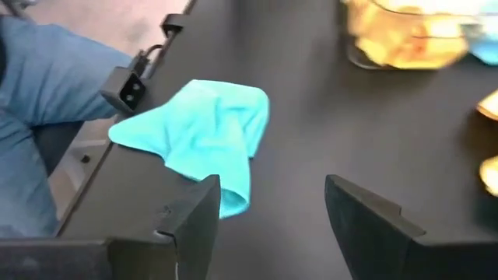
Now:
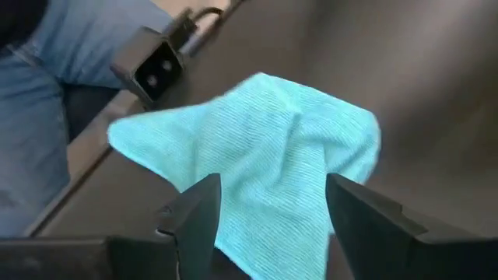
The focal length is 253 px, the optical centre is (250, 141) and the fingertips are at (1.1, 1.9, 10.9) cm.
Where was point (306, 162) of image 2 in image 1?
[228, 122]
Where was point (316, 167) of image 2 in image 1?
[234, 123]
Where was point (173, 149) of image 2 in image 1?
[152, 133]
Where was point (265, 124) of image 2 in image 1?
[201, 106]
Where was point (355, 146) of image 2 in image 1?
[254, 109]
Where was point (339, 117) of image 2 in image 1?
[242, 94]
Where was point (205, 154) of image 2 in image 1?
[172, 130]
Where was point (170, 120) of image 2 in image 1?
[147, 117]
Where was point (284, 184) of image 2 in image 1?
[218, 135]
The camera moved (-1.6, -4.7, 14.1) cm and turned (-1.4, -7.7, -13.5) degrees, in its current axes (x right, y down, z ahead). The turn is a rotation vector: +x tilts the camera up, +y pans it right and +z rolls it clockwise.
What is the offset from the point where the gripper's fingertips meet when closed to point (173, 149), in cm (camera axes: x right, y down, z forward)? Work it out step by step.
Same point in image 1: (152, 133)
Lens distortion: small
With the camera's turn undone = (152, 133) rotated by (1.4, 7.7, 13.5) degrees = (194, 109)
Disparity in y = 109 - 149 = -40 px
Pixels from centre = 109 - 141 = -32 px
Depth = (focal length * move down - pixels from centre * move ahead) / disparity = (253 * (-4.7) - (-32) * 14.1) / (-40) = (-1189.1 - (-451.2)) / (-40) = -737.9 / (-40) = 18.4 cm
Right of the camera = (x - centre x) * depth / focal length = (173 - 250) * 18.4 / 253 = -5.6 cm
Down from the camera = (y - centre y) * depth / focal length = (149 - 141) * 18.4 / 253 = 0.6 cm
Offset = (right, down, depth) - fingertips = (-5.6, 0.6, 18.4) - (1.1, 1.9, 10.9) = (-6.7, -1.3, 7.5) cm
Between the fingers? no
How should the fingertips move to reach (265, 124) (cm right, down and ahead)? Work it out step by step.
Same point in image 1: (201, 106)
Lens distortion: small
With the camera's turn undone = (201, 106) rotated by (1.4, 7.7, 13.5) degrees = (245, 94)
Disparity in y = 94 - 124 = -30 px
Pixels from centre = 94 - 141 = -47 px
Depth = (focal length * move down - pixels from centre * move ahead) / disparity = (253 * (-4.7) - (-47) * 14.1) / (-30) = (-1189.1 - (-662.7)) / (-30) = -526.4 / (-30) = 17.5 cm
Right of the camera = (x - centre x) * depth / focal length = (265 - 250) * 17.5 / 253 = 1.0 cm
Down from the camera = (y - centre y) * depth / focal length = (124 - 141) * 17.5 / 253 = -1.2 cm
Offset = (right, down, depth) - fingertips = (1.0, -1.2, 17.5) - (1.1, 1.9, 10.9) = (-0.1, -3.1, 6.6) cm
Between the fingers? no
